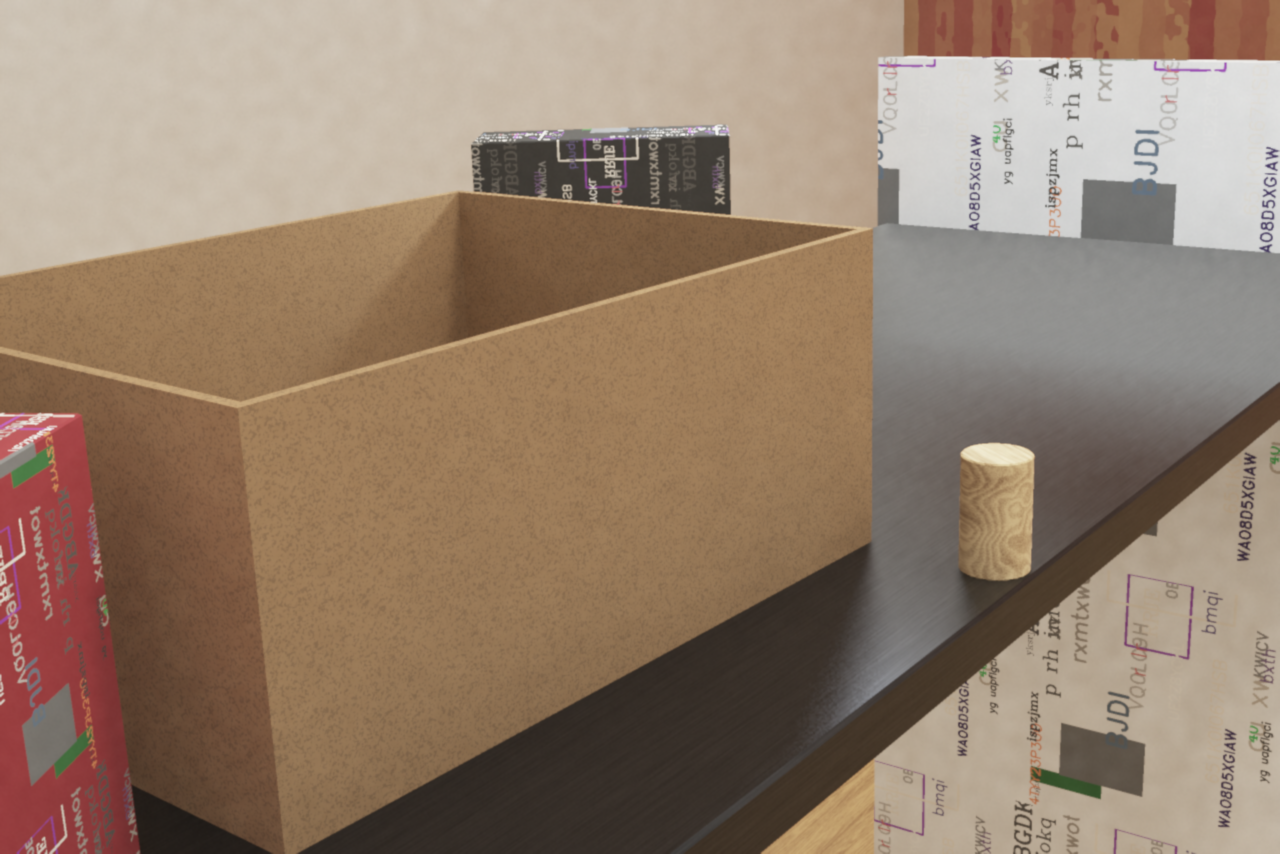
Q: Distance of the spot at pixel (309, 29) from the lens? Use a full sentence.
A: The distance from the camera to the spot at pixel (309, 29) is 165.6 inches.
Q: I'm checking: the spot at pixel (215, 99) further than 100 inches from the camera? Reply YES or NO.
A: YES
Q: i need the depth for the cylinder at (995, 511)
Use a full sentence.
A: The cylinder at (995, 511) lies at roughly 32.5 inches from the camera.
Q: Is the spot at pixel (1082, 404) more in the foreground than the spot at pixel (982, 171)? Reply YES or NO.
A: YES
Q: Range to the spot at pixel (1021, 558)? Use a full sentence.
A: The z-distance from the camera to the spot at pixel (1021, 558) is 32.9 inches.
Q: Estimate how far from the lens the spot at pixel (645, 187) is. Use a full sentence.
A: Relative to the camera, the spot at pixel (645, 187) sits at a depth of 41.1 inches.
